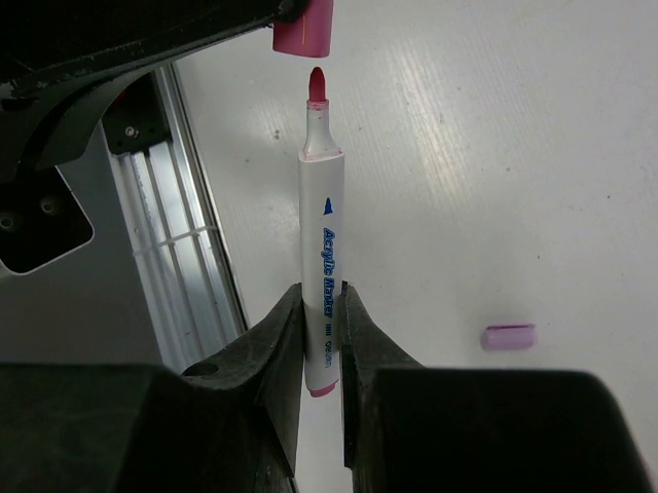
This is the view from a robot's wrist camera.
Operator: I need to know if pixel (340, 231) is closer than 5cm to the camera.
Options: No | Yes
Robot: No
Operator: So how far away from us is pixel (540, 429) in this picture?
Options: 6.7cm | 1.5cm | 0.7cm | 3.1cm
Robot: 3.1cm
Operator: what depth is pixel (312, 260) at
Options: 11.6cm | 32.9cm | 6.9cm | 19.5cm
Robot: 11.6cm
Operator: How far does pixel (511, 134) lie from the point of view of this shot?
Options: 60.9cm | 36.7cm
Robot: 36.7cm
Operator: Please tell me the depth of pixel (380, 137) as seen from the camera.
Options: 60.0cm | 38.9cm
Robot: 38.9cm
